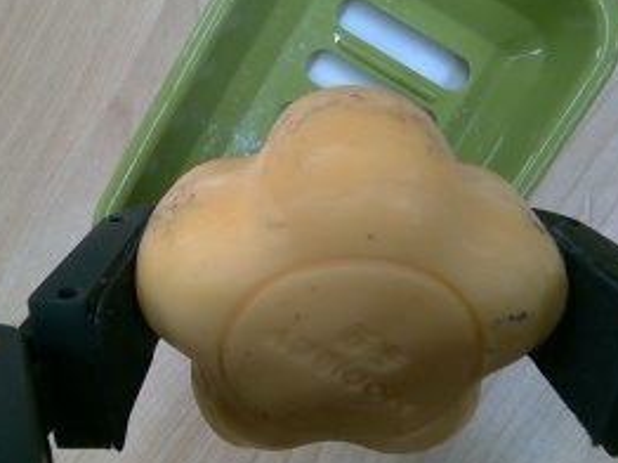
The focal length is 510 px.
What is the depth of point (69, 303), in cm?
6.4
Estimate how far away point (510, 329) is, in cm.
6.6
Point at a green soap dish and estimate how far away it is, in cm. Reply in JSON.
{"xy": [505, 15], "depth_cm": 13.8}
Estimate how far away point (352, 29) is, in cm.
14.9
